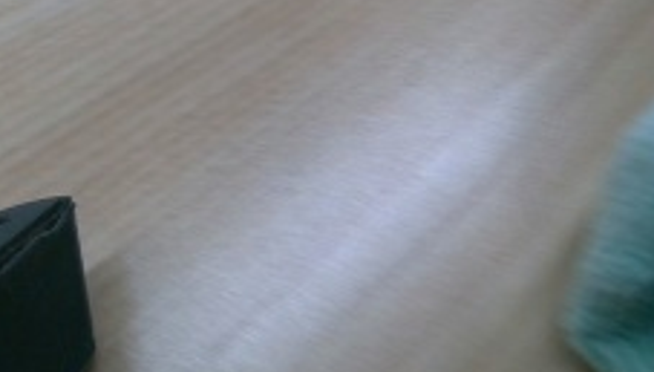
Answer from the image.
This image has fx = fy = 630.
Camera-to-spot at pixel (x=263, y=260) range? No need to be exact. 0.10 metres
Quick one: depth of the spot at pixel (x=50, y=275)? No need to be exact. 0.08 metres
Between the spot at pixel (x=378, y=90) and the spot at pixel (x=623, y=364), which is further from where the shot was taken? the spot at pixel (x=378, y=90)
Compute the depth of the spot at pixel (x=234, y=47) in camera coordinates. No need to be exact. 0.12 metres
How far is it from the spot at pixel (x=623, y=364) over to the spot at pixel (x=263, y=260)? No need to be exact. 0.06 metres
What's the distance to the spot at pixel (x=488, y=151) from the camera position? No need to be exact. 0.11 metres
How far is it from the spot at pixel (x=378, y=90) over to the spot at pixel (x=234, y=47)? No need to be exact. 0.03 metres
